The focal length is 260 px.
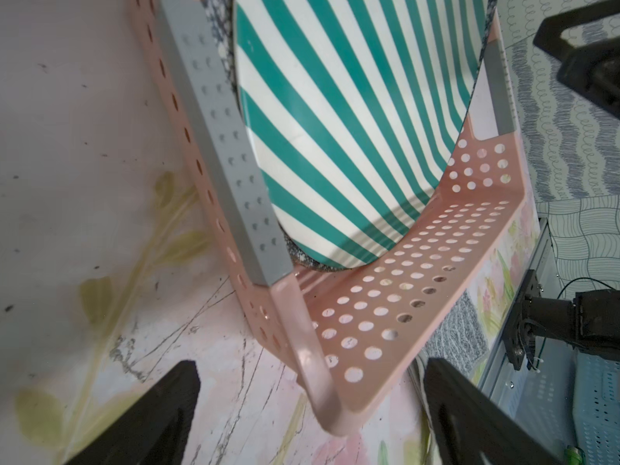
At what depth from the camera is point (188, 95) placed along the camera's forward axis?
75 mm

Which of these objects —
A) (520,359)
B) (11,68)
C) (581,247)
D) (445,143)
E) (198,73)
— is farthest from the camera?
(581,247)

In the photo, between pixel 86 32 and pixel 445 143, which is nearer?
pixel 86 32

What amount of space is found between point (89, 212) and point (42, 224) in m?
0.016

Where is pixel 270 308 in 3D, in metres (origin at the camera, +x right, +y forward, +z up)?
(-0.013, 0.086, -0.023)

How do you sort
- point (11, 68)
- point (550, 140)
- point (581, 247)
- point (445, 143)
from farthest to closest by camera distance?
point (581, 247) > point (550, 140) > point (445, 143) > point (11, 68)

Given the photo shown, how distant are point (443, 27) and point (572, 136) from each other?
596 millimetres

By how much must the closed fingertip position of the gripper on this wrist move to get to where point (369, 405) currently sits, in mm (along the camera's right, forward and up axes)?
(23, 8, -15)

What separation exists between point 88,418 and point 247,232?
0.382 feet

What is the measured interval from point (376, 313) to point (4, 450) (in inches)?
6.71

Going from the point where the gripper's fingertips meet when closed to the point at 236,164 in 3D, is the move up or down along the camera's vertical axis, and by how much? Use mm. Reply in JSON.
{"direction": "up", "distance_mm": 67}

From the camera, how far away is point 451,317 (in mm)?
284

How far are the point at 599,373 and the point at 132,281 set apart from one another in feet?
3.187

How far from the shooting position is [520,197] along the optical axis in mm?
253

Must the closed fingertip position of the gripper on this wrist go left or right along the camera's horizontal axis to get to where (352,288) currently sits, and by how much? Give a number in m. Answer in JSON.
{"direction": "right", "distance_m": 0.031}

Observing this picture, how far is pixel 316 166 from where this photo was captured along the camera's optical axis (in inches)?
5.63

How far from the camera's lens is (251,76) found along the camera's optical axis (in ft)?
0.330

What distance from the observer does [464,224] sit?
239 mm

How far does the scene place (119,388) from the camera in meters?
0.124

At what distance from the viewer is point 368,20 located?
13.9 cm

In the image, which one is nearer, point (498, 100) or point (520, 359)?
point (498, 100)

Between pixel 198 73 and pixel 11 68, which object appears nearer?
pixel 198 73

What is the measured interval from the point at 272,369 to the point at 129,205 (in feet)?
0.405

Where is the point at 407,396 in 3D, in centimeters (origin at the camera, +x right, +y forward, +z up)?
(9.6, 25.9, -15.0)

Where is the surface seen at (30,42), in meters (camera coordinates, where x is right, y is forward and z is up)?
(-0.119, 0.110, 0.076)

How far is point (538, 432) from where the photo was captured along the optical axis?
1.578ft

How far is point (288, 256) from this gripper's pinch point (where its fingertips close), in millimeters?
43
